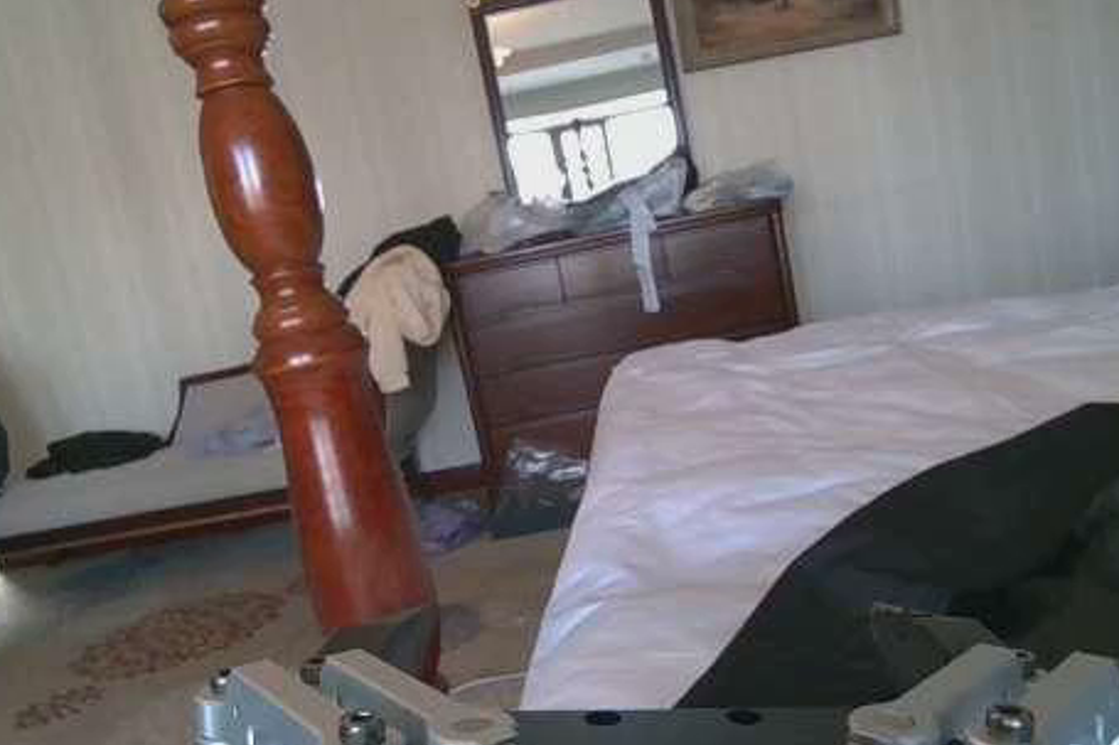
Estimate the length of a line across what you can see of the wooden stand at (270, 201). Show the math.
Physical size: about 7.3 cm
Opposite edges: (217, 217), (314, 190)
Size in pixels = sqrt((314 - 217)^2 + (217 - 190)^2) = 101 px
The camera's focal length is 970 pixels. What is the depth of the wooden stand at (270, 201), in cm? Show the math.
Distance from the camera = focal length * physical size / size in pixels = 970 * 7.3 / 101 = 70.1 cm
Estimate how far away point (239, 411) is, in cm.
374.5
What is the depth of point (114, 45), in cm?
370.3
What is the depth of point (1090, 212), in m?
3.673
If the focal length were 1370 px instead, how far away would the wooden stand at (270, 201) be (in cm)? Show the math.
Distance from the camera = focal length * physical size / size in pixels = 1370 * 7.3 / 101 = 99.0 cm
